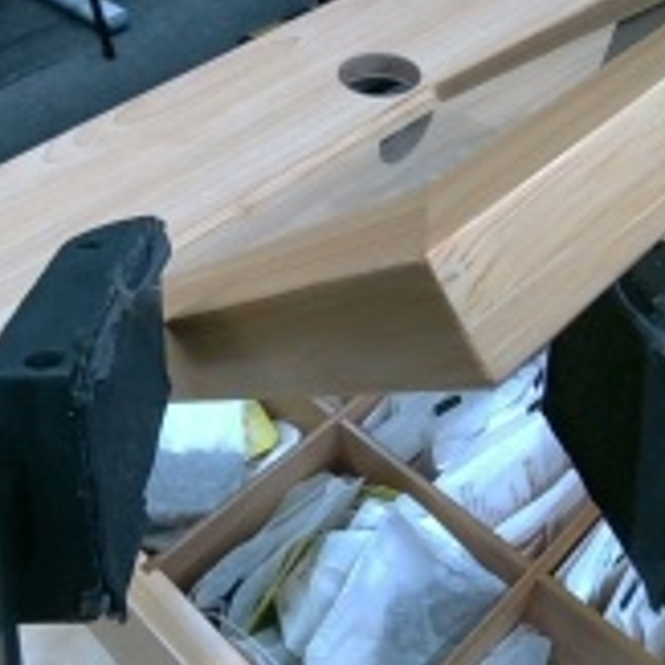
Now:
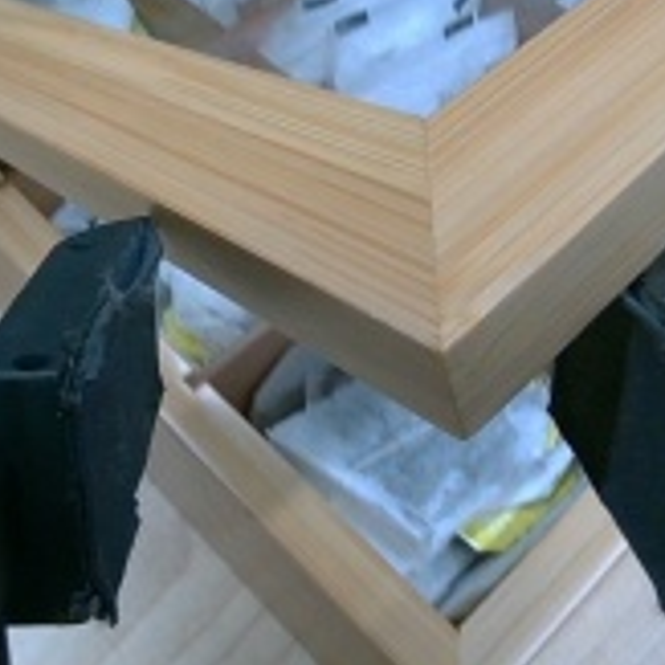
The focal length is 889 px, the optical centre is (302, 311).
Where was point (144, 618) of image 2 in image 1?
out of view
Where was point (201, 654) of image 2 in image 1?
out of view
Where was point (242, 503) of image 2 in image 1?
out of view
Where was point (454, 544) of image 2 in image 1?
out of view
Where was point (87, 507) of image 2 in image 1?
on the gripper
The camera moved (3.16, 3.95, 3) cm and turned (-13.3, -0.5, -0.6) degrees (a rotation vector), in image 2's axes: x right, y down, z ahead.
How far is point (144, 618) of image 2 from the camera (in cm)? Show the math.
Match in image 1: out of view, so can't triangulate
Estimated depth ≈ 22.3 cm
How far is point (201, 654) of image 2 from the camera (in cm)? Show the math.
Match in image 1: out of view, so can't triangulate
Estimated depth ≈ 21.9 cm
